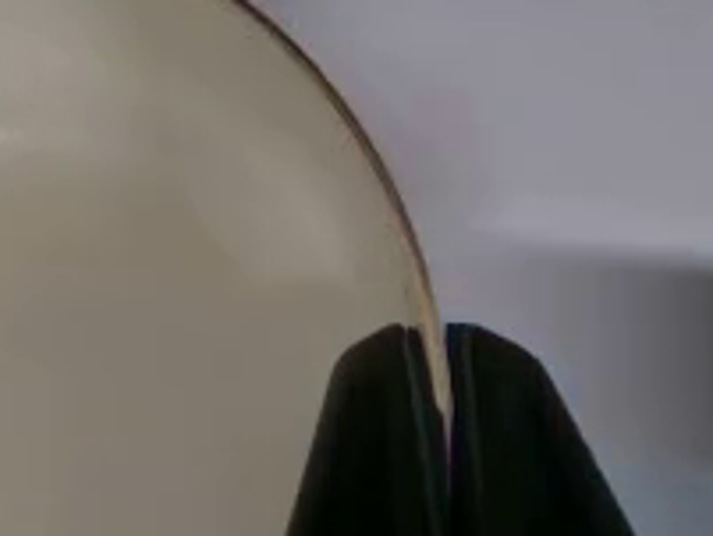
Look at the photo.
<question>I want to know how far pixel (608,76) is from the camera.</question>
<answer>About 38.4 cm.</answer>
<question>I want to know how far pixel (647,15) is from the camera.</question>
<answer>About 38.8 cm.</answer>
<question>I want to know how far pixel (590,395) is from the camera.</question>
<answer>About 63.2 cm.</answer>
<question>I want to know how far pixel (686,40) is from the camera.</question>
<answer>About 38.4 cm.</answer>
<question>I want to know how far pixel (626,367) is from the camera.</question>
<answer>About 63.6 cm.</answer>
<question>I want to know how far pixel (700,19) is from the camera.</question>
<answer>About 38.5 cm.</answer>
